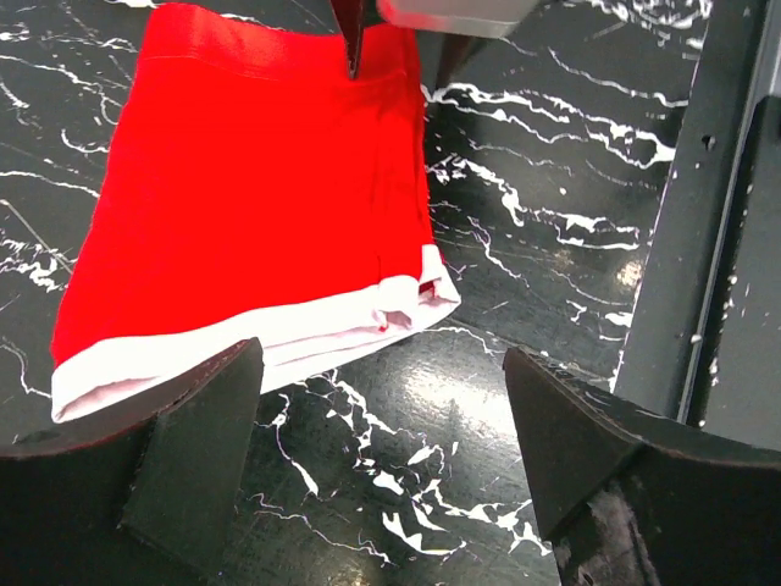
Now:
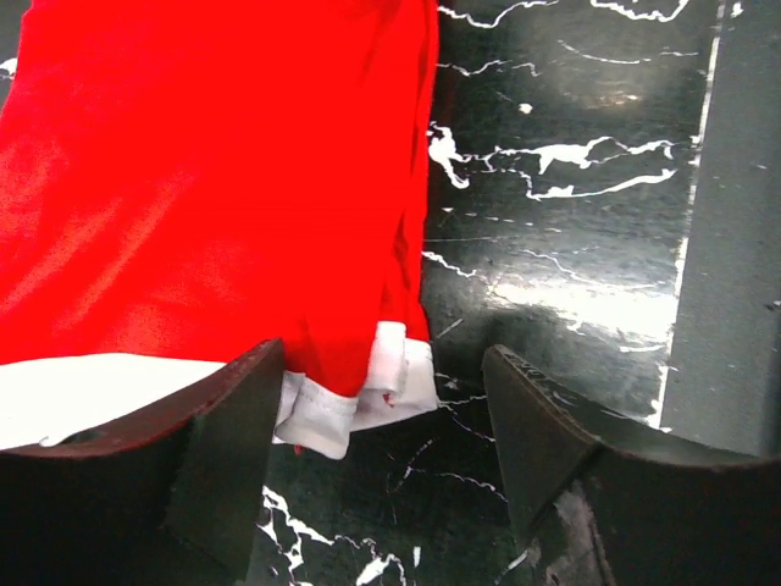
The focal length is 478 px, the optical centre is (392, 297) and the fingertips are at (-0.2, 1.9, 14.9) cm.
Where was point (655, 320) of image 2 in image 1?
[620, 324]
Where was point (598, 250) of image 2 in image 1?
[593, 278]
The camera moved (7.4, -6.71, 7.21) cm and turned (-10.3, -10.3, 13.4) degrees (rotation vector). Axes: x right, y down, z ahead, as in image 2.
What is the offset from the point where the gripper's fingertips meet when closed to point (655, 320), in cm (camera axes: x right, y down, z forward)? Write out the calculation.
In image 1: (620, 324)
Lens distortion: small
Without the rotation = (620, 324) rotated by (10.3, 10.3, -13.4) degrees = (731, 165)
Shift in y = 165 - 320 = -155 px
Pixels from centre = 165 - 297 = -132 px
Depth = (focal length * move down - pixels from centre * move ahead) / shift = (478 * (-6.71) - (-132) * 7.21) / (-155) = (-3207.38 - (-951.72)) / (-155) = -2255.66 / (-155) = 14.6 cm
Right of the camera = (x - centre x) * depth / focal length = (655 - 392) * 14.6 / 478 = 8.0 cm
Down from the camera = (y - centre y) * depth / focal length = (320 - 297) * 14.6 / 478 = 0.7 cm
Offset = (right, down, depth) - fingertips = (8.0, 0.7, 14.6) - (-0.2, 1.9, 14.9) = (8.2, -1.2, -0.3) cm
If I closed now, would that point be between the fingertips? no
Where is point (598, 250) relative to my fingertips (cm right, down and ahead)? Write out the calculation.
In image 1: (593, 278)
Lens distortion: small
Without the rotation = (593, 278) rotated by (10.3, 10.3, -13.4) degrees = (690, 120)
Shift in y = 120 - 250 = -130 px
Pixels from centre = 120 - 297 = -177 px
Depth = (focal length * move down - pixels from centre * move ahead) / shift = (478 * (-6.71) - (-177) * 7.21) / (-130) = (-3207.38 - (-1276.17)) / (-130) = -1931.21 / (-130) = 14.9 cm
Right of the camera = (x - centre x) * depth / focal length = (598 - 392) * 14.9 / 478 = 6.4 cm
Down from the camera = (y - centre y) * depth / focal length = (250 - 297) * 14.9 / 478 = -1.5 cm
Offset = (right, down, depth) - fingertips = (6.4, -1.5, 14.9) - (-0.2, 1.9, 14.9) = (6.6, -3.4, 0.0) cm
If I closed now, would that point be between the fingertips? no
